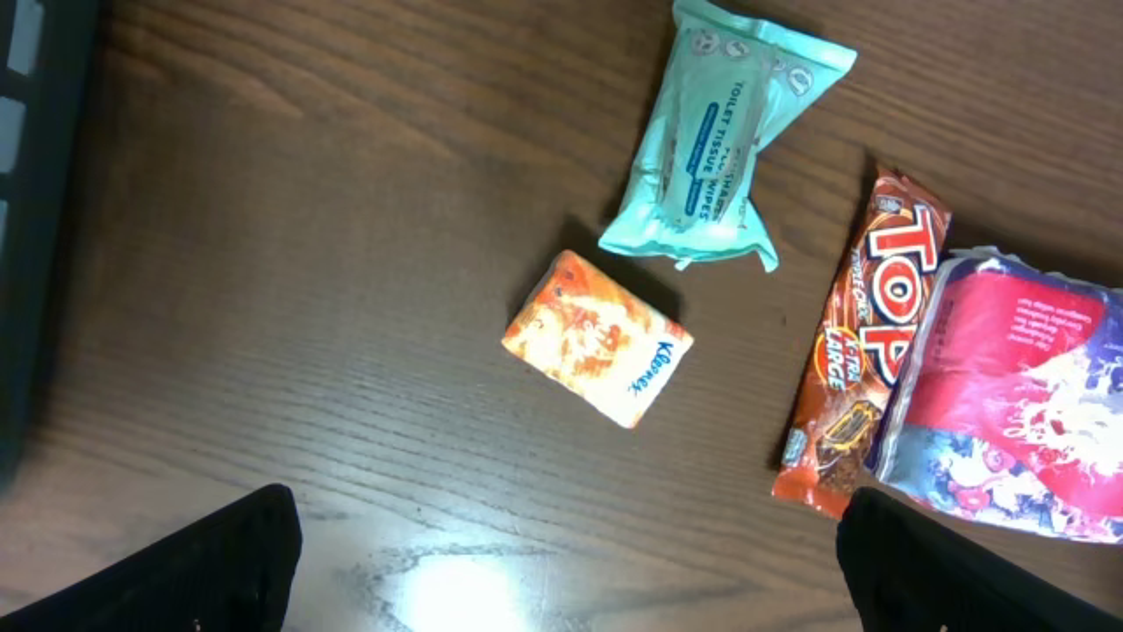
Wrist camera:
The orange tissue pack located at (597,339) — real length?
(A) 0.355 m
(B) 0.034 m
(C) 0.162 m
(D) 0.074 m
Answer:
D
depth from camera for the pink bag located at (1018,395)
(A) 0.162 m
(B) 0.253 m
Answer:
B
Planning a pinch grasp on the orange tissue pack located at (597,339): how wide is it?
(A) 0.094 m
(B) 0.051 m
Answer:
B
Need depth of the table located at (453,590) from the camera.
(A) 1.250 m
(B) 0.603 m
(C) 2.592 m
(D) 0.291 m
Answer:
D
